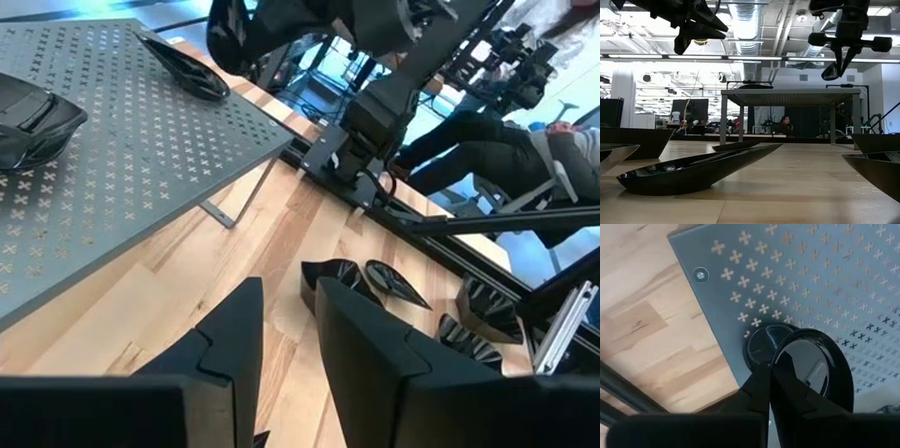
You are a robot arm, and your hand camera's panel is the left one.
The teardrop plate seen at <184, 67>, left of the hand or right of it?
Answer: left
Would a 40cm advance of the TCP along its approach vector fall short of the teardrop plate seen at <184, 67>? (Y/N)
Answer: N
